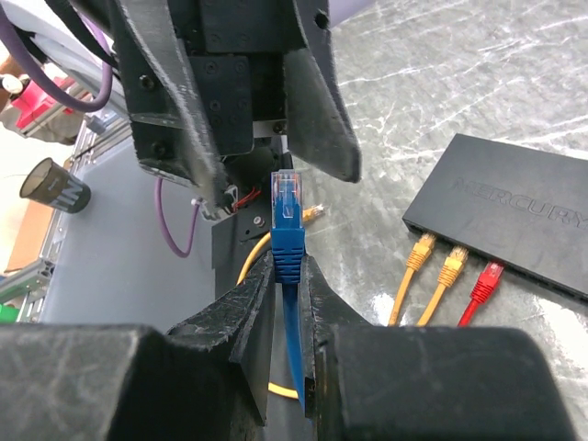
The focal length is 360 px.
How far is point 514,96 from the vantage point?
355 mm

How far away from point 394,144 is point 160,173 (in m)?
0.30

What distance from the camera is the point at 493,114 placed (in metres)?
0.36

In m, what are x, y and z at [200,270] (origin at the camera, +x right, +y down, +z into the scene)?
(-0.126, 0.066, 0.457)

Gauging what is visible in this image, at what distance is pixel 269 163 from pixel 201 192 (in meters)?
0.33

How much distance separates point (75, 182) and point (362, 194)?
1.933ft

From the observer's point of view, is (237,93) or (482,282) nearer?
(237,93)

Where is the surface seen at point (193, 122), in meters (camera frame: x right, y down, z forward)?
(-0.037, -0.033, 0.125)

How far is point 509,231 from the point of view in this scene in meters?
0.27

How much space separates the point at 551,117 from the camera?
0.33 metres

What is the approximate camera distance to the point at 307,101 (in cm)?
16.3

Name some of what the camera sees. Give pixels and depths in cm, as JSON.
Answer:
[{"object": "black switch box", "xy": [519, 207], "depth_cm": 27.9}, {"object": "plug", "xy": [288, 213], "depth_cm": 13.5}]

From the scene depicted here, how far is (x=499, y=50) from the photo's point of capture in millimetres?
392

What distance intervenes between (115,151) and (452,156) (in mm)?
700

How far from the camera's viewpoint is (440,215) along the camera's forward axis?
30.8 centimetres

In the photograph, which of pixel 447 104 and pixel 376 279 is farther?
pixel 447 104

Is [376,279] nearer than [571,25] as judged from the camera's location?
Yes

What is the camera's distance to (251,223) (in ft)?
1.45
